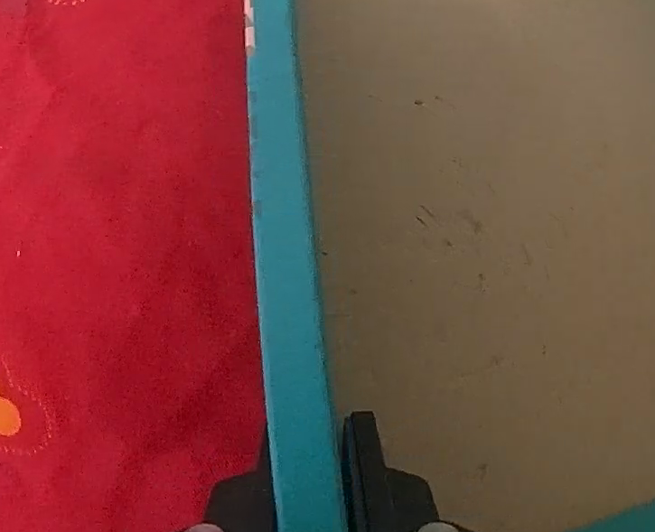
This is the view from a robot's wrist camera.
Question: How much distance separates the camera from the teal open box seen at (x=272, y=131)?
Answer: Around 10 cm.

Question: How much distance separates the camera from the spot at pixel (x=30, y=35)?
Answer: Around 17 cm.

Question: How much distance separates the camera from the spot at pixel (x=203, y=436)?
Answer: Around 14 cm.

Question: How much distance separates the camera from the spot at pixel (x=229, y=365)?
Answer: Around 14 cm.

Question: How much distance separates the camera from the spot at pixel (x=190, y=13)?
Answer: Around 17 cm.

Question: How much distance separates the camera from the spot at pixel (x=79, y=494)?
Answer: Around 13 cm.

